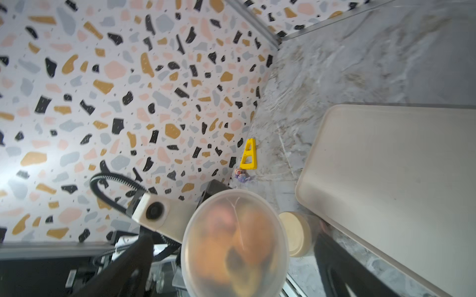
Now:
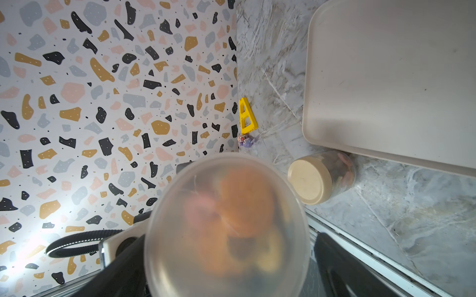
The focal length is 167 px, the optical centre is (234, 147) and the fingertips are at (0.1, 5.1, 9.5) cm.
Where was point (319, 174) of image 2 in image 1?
[302, 232]
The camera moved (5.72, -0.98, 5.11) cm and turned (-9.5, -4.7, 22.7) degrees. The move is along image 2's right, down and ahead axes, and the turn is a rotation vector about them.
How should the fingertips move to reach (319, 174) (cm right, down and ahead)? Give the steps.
Match in image 1: (302, 232)
Lens distortion: small, but non-square pixels can throw off triangulation
Depth ≈ 28.0 cm
Right of the camera ≈ 14.2 cm
Down from the camera ≈ 4.3 cm
From the fingertips = (right, down, depth) − fingertips = (14.2, 4.3, 28.0) − (0.1, 5.1, 9.5) = (14.1, -0.8, 18.5) cm
Between the fingers? no
